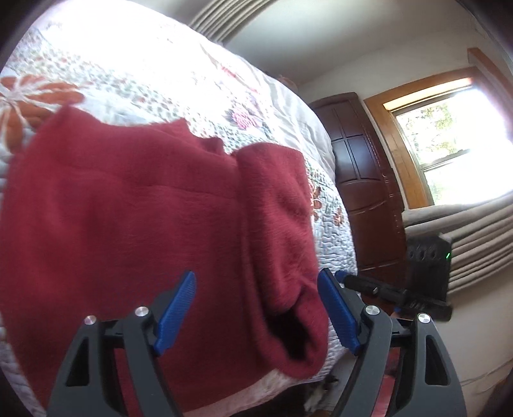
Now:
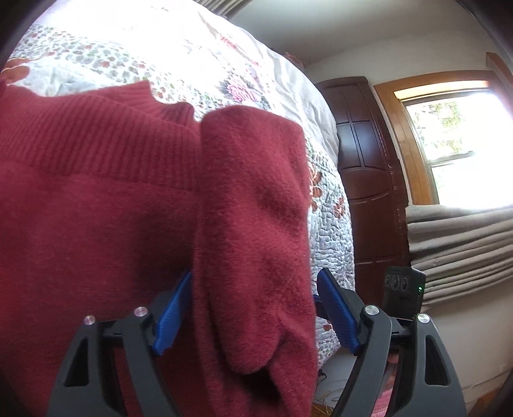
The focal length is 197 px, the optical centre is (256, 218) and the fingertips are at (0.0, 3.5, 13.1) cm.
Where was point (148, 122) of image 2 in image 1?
[200, 153]
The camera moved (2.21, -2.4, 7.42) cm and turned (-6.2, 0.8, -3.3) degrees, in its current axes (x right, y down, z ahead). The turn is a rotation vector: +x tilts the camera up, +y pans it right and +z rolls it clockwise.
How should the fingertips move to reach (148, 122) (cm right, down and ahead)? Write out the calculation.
In image 1: (200, 153)
Lens distortion: too large to triangulate
Depth by eye ~ 12.7 cm
Right of the camera ~ -8.6 cm
Down from the camera ~ -7.7 cm
From the fingertips = (right, down, depth) - fingertips = (-8.6, -7.7, 12.7) - (0.0, 3.5, 13.1) = (-8.6, -11.2, -0.4) cm
Between the fingers? no
